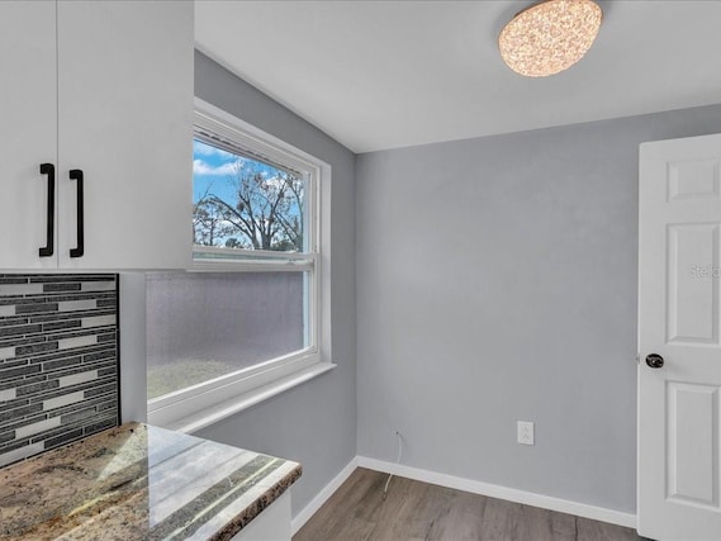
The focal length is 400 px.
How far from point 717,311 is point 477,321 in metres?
1.14

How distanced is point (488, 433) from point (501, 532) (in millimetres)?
537

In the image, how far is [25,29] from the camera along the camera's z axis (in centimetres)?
70

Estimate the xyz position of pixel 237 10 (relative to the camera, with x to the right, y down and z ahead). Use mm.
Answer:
(-405, -854, 1308)

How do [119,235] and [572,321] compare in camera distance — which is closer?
[119,235]

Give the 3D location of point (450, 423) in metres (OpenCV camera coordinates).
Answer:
(0.58, 1.00, 2.63)

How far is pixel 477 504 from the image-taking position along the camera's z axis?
2.40 metres

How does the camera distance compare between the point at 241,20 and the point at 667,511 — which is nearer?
the point at 241,20

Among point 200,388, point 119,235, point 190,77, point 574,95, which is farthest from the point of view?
point 574,95

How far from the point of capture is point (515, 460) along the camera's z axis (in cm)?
248

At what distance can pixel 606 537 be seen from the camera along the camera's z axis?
7.01 ft

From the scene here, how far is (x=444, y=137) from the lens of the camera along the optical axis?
8.46 ft

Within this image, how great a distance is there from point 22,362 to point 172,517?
58 cm

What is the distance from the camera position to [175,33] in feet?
3.24

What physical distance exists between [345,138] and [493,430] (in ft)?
6.77

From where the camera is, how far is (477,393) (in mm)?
2570

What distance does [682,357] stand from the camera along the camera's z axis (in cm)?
202

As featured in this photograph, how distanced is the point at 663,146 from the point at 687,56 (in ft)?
1.63

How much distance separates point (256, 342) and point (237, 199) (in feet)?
2.40

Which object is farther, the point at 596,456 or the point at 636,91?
the point at 596,456

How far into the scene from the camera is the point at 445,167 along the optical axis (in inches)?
105

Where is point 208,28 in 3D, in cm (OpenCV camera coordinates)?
(-54, -85, 140)

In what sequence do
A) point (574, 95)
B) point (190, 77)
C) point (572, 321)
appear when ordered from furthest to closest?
point (572, 321)
point (574, 95)
point (190, 77)
